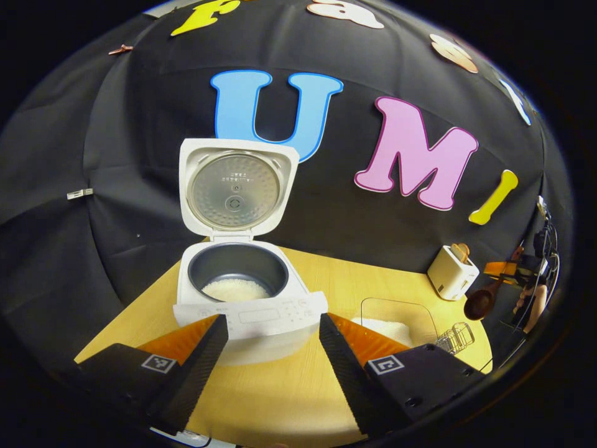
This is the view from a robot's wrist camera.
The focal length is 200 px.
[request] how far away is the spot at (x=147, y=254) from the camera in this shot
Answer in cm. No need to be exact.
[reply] 65 cm
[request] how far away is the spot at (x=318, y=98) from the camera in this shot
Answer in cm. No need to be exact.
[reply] 39 cm
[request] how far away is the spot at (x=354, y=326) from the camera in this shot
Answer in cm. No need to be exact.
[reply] 12 cm
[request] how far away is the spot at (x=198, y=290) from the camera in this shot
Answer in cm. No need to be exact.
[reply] 29 cm
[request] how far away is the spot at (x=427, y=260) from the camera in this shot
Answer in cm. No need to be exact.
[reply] 70 cm
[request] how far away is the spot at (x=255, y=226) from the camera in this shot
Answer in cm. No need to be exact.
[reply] 48 cm
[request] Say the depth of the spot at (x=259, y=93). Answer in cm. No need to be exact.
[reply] 39 cm
